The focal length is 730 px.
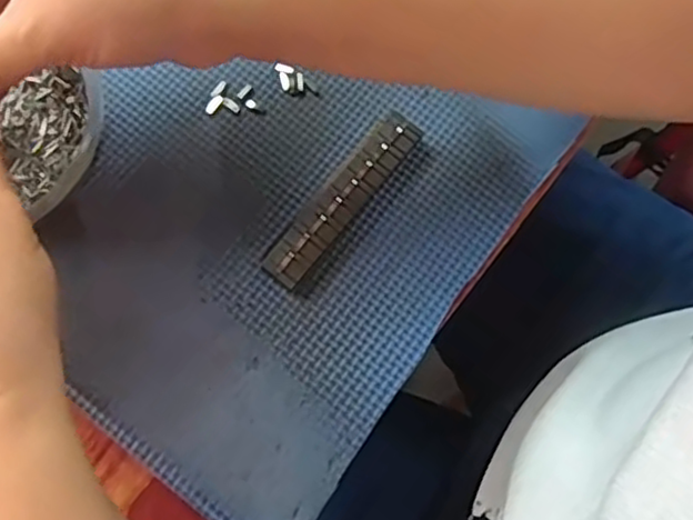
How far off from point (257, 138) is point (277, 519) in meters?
0.178

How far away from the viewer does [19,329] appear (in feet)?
0.775

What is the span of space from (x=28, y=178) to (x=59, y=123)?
2.8 cm

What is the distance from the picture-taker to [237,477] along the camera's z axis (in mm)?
316

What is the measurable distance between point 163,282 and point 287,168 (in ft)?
0.263

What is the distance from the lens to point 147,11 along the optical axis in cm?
23.2

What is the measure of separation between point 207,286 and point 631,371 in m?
0.221

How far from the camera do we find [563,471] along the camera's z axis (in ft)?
1.083

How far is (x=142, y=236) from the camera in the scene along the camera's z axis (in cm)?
34.3

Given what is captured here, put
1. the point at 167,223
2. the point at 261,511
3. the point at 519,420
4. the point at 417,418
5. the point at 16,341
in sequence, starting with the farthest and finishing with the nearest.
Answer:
the point at 417,418
the point at 519,420
the point at 167,223
the point at 261,511
the point at 16,341

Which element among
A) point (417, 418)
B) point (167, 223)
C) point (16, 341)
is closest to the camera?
point (16, 341)

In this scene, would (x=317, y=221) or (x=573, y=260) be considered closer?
(x=317, y=221)

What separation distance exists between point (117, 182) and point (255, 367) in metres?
0.112

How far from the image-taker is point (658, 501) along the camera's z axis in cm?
22.7

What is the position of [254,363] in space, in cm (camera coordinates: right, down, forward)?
(-4.1, 4.7, 32.7)

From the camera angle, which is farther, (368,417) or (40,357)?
(368,417)

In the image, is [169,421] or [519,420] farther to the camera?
[519,420]

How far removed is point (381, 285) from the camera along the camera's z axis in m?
0.340

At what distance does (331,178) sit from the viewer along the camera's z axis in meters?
0.342

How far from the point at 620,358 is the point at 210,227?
0.744 feet

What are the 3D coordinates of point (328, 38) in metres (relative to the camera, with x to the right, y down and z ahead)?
(-0.006, -0.076, 0.250)

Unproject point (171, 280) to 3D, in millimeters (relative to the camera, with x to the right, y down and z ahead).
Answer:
(-81, 9, 336)

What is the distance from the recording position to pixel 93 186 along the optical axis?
0.346 meters
